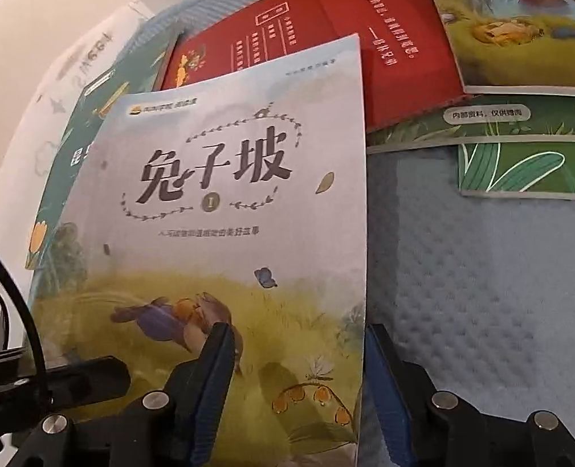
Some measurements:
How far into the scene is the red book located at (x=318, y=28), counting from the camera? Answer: Looks like 179mm.
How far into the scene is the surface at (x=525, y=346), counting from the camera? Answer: Looks like 97mm.
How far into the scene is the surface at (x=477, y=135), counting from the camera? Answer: Looks like 126mm.
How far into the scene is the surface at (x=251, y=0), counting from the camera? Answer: Looks like 246mm.
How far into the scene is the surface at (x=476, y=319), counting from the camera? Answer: Looks like 110mm.
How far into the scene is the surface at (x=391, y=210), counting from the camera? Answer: Looks like 139mm.
